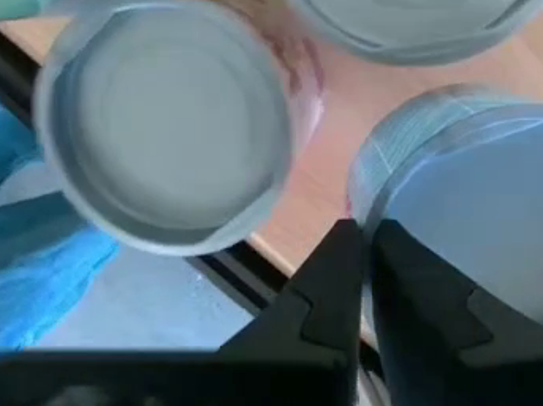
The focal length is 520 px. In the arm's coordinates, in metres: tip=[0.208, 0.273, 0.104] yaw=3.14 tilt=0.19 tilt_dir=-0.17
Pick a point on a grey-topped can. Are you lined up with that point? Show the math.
Grey-topped can: pixel (521, 221)
Going straight down, the gripper lands at: (392, 137)
Error right in the picture ≈ 0.032 m
Error up in the picture ≈ 0.000 m
Picture right, in the arm's axes = (cos(yaw), sin(yaw)) = (cos(3.14), sin(3.14)) = (-1.000, 0.002)
Picture up, in the arm's axes = (-sin(yaw), cos(yaw)) = (-0.002, -1.000)
Move = error right × picture right + error up × picture up = 0.032 × (-1.000, 0.002) + 0.000 × (-0.002, -1.000) = (-0.032, 0.000) m
New position = tip + move = (0.208, 0.273) + (-0.032, 0.000) = (0.176, 0.273) m
Distance to move = √((-0.032)² + 0.000²) = 0.032 m
Lined up (within 0.02 m)? 0.032 ≥ 0.02, so no
